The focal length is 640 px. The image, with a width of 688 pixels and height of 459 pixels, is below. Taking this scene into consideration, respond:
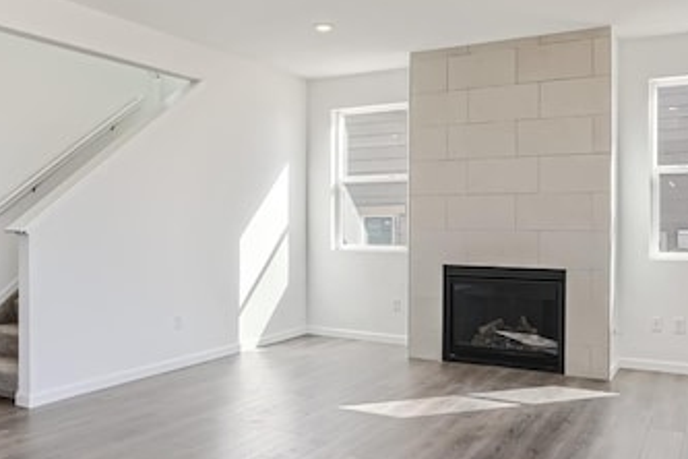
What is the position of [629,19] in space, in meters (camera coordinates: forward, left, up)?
(4.77, -2.11, 1.55)

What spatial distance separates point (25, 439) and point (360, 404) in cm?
203

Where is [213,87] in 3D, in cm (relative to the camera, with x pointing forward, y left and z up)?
(569, 116, 125)

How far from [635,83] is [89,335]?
474 cm

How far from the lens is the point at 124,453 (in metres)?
3.36

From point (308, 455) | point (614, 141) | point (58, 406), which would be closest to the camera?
point (308, 455)

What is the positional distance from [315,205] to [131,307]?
2502 mm

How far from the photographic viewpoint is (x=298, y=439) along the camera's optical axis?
361cm

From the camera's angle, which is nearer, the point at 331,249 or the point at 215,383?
the point at 215,383

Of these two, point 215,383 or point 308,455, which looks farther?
point 215,383

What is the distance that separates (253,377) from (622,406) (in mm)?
2674

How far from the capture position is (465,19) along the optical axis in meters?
4.78

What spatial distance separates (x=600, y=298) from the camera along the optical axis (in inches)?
197

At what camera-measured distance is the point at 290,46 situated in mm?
5577

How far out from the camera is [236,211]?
601 cm

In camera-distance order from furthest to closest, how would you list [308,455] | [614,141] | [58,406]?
[614,141] → [58,406] → [308,455]

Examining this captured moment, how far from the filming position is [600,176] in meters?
5.00

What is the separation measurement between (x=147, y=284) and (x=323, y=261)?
2.22 metres

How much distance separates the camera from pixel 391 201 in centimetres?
661

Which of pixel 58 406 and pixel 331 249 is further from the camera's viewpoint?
pixel 331 249

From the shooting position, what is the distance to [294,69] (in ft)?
21.2

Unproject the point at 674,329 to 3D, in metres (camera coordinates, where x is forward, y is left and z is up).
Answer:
(5.22, -2.67, -0.81)

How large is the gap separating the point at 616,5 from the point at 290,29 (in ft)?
7.83
